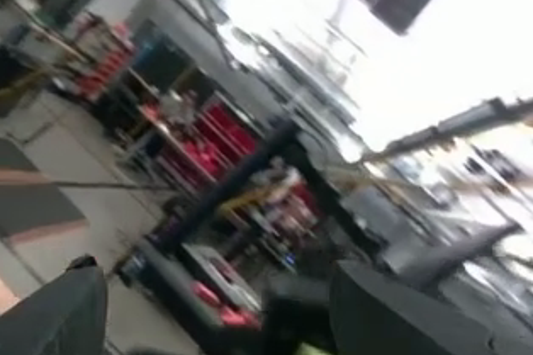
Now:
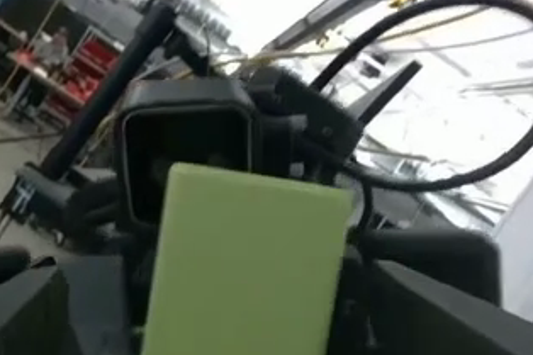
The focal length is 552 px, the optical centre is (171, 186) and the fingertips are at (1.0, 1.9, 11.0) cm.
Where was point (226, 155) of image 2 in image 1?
[322, 333]
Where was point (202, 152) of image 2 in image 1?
[309, 329]
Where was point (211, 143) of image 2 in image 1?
[312, 323]
